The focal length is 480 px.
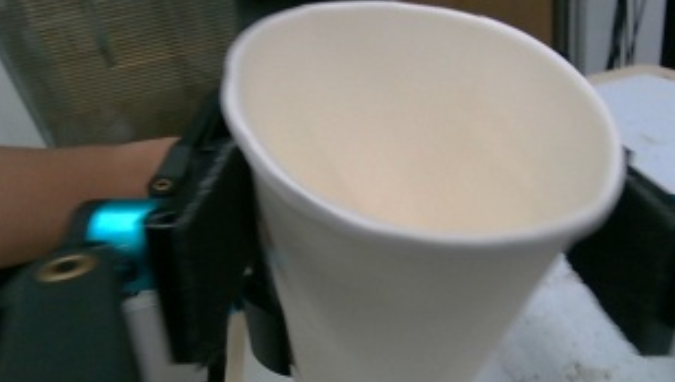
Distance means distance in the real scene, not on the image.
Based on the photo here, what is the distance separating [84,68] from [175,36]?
1.048 feet

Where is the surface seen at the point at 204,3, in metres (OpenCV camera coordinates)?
(-0.421, -0.598, 1.534)

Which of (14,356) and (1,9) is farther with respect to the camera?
(1,9)

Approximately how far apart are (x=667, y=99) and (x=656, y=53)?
105.2cm

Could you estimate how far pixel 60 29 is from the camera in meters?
1.54

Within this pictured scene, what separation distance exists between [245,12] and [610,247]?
0.14 metres

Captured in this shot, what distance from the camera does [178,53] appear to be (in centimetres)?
159.7

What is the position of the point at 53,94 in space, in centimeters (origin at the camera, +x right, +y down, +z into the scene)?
(-93.0, -31.6, 161.2)

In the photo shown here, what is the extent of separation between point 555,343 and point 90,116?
1.70 meters

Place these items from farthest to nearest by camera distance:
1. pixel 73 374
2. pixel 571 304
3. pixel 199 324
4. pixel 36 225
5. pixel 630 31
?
1. pixel 630 31
2. pixel 36 225
3. pixel 571 304
4. pixel 199 324
5. pixel 73 374

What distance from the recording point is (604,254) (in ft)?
0.27

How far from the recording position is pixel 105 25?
1533mm

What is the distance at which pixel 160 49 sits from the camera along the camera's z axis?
1.58m

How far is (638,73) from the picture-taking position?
590 millimetres

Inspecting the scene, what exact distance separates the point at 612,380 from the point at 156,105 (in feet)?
5.38

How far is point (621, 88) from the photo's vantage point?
555mm

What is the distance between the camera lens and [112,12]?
1.52 m

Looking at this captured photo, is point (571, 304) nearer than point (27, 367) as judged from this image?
No

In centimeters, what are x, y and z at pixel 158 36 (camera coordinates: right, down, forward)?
(-57.4, -50.0, 156.4)

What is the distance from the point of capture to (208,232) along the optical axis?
7.9 centimetres

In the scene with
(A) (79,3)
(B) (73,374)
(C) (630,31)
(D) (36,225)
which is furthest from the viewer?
(A) (79,3)

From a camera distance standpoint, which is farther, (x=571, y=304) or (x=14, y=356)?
(x=571, y=304)

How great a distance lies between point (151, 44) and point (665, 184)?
1562 mm
